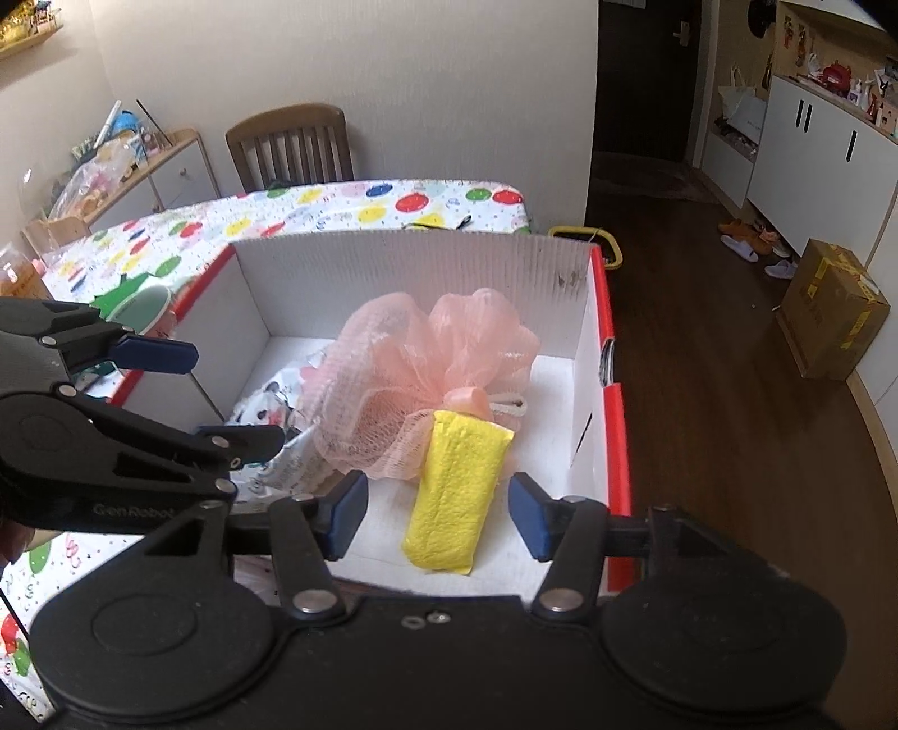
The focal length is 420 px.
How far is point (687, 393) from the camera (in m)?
1.13
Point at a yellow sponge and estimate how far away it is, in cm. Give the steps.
Location: (458, 488)
Opposite edges: (418, 484), (491, 505)
Size in pixels = √((491 − 418)² + (505 − 484)²) = 76 px
Real size ≈ 4.0 cm
Depth = focal length × real size ÷ size in pixels = 420 × 4.0 ÷ 76 = 22.1 cm
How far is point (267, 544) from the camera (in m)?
0.09
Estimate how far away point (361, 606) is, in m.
0.06
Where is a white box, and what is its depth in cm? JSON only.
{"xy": [393, 269], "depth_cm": 28.2}
